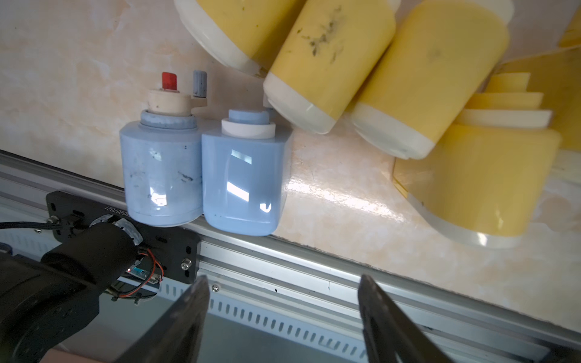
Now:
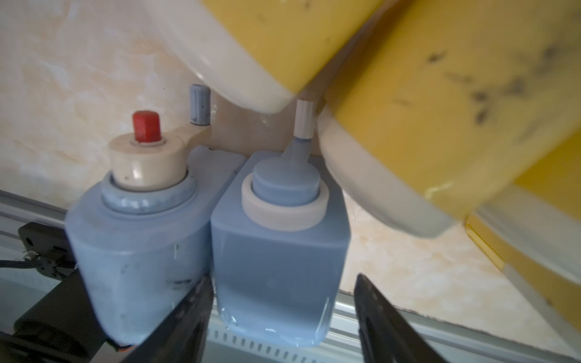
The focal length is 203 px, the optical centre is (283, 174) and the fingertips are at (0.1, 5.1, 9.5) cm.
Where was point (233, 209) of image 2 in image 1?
[218, 130]
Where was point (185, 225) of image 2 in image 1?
[190, 137]
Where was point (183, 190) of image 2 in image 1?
[189, 121]
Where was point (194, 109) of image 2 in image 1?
[196, 85]
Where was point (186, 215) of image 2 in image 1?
[191, 134]
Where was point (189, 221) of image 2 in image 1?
[192, 137]
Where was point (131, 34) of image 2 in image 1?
[157, 41]
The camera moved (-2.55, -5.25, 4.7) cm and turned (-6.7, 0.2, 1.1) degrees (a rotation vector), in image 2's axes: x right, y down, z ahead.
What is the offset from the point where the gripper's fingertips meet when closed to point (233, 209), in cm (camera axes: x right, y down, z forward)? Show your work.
Match in image 1: (218, 130)
Lens distortion: small
Without the rotation = (218, 130) rotated by (6.7, -0.2, -1.1) degrees = (214, 106)
Disparity in y = 106 - 209 = -103 px
Pixels from centre = 106 - 174 = -68 px
Depth = (focal length · move down - pixels from centre · move ahead) / disparity = (203 · (-5.25) - (-68) · 4.7) / (-103) = (-1065.75 - (-319.6)) / (-103) = -746.15 / (-103) = 7.2 cm
Right of the camera = (x - centre x) · depth / focal length = (233 - 283) · 7.2 / 203 = -1.8 cm
Down from the camera = (y - centre y) · depth / focal length = (209 - 174) · 7.2 / 203 = 1.2 cm
From the fingertips = (right, down, depth) - fingertips = (-1.8, 1.2, 7.2) - (0.1, 5.1, 9.5) = (-1.9, -3.9, -2.3) cm
Between the fingers? no
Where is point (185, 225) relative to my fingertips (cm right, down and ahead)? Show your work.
Match in image 1: (190, 137)
Lens distortion: small
Without the rotation = (190, 137) rotated by (6.7, -0.2, -1.1) degrees = (186, 114)
Disparity in y = 114 - 225 = -111 px
Pixels from centre = 114 - 174 = -60 px
Depth = (focal length · move down - pixels from centre · move ahead) / disparity = (203 · (-5.25) - (-60) · 4.7) / (-111) = (-1065.75 - (-282)) / (-111) = -783.75 / (-111) = 7.1 cm
Right of the camera ≈ -3.4 cm
Down from the camera ≈ 1.6 cm
From the fingertips = (right, down, depth) - fingertips = (-3.4, 1.6, 7.1) - (0.1, 5.1, 9.5) = (-3.5, -3.5, -2.4) cm
Between the fingers? no
